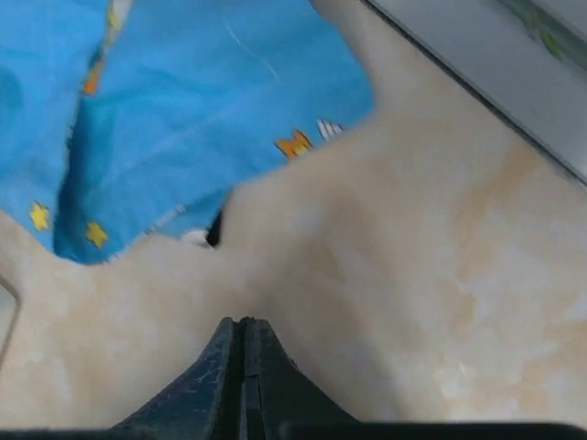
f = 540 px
Operator: Is the spot at pixel (60, 40) or the spot at pixel (406, 147) the nearer one? Tell me briefly.
Robot: The spot at pixel (406, 147).
Operator: Please give distance of the spot at pixel (382, 223) from the spot at pixel (171, 215). Measure in millimetres. No need to be exact. Tell me briefly.
Robot: Roughly 77 millimeters in a straight line.
Operator: In this photo, does the spot at pixel (522, 80) lie less than 100 millimeters from the point the shot was taken from? Return a boolean.
Robot: False
Operator: How far off is the spot at pixel (382, 223) from whoever took this picture? Measure in millimetres. No need to be exact. Tell me briefly.
Robot: Close to 184 millimeters.
Operator: How far is the spot at pixel (435, 251) to the spot at pixel (256, 203)? Measure in millimetres. No need to be exact. Tell me briefly.
Robot: Looks like 66 millimeters.
Operator: depth from camera for the spot at pixel (435, 251)
Measure in millimetres. No need to be exact. Tell me briefly.
Robot: 178 millimeters from the camera.
